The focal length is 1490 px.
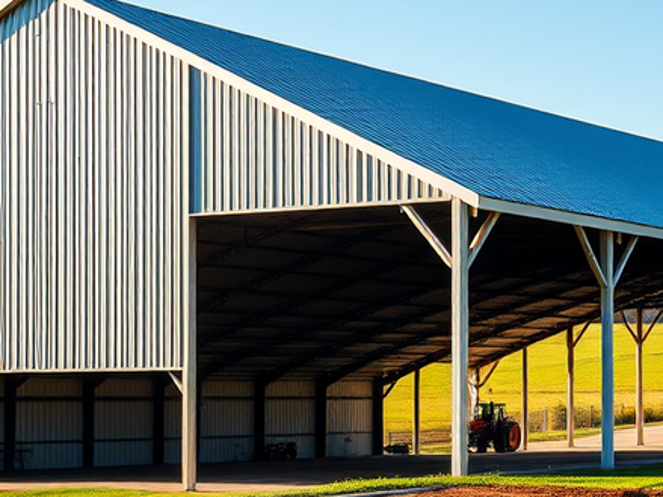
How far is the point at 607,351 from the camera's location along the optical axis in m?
32.9

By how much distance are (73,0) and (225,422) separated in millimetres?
19211

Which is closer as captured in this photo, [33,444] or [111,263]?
[111,263]

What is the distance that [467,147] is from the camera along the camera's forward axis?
111 ft

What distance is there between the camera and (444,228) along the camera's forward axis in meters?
35.8

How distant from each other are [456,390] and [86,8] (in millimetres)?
13084

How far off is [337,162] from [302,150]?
2.97 ft

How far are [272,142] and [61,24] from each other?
7.34 meters

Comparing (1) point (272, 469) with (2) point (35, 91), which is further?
(1) point (272, 469)

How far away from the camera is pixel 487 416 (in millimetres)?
53689

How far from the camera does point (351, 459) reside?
50924 millimetres

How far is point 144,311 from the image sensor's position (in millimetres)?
33861

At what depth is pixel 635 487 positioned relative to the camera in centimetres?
2917

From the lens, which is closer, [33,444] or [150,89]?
[150,89]

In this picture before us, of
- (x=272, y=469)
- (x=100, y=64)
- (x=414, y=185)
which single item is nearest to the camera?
(x=414, y=185)

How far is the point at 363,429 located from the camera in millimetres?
57071

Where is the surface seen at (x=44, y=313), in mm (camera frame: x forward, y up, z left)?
(35843, -1553, 6782)

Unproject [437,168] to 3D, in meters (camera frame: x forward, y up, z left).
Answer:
(29.83, 1.61, -2.13)

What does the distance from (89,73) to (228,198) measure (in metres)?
5.41

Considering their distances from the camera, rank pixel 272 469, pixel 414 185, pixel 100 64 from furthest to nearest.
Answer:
1. pixel 272 469
2. pixel 100 64
3. pixel 414 185

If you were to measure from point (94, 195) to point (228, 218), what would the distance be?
321cm

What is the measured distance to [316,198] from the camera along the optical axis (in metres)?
30.9

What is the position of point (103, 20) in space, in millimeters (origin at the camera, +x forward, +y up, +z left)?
(35104, 5262, 5245)
